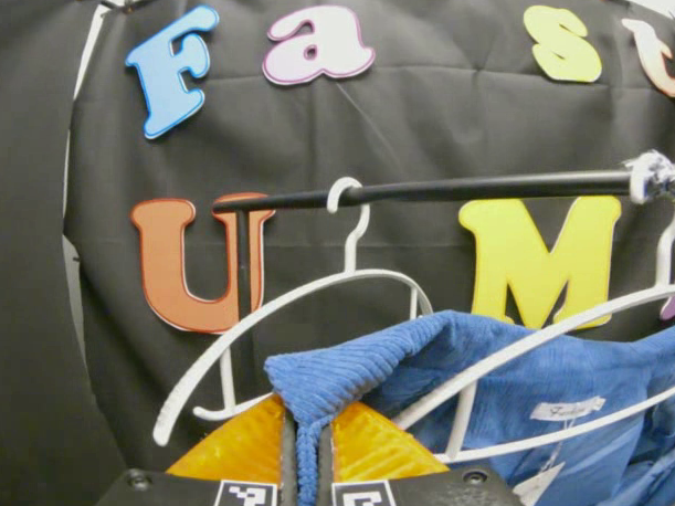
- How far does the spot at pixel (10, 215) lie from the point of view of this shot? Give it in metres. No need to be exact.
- around 0.44 m
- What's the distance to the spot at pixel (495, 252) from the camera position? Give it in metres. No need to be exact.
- around 0.56 m
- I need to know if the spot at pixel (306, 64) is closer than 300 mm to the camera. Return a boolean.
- false
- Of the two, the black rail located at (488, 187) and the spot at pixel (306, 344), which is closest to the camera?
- the black rail located at (488, 187)
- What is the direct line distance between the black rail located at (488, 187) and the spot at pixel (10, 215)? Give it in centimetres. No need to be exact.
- around 74 cm
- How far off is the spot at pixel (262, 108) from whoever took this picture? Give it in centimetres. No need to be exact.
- around 59 cm
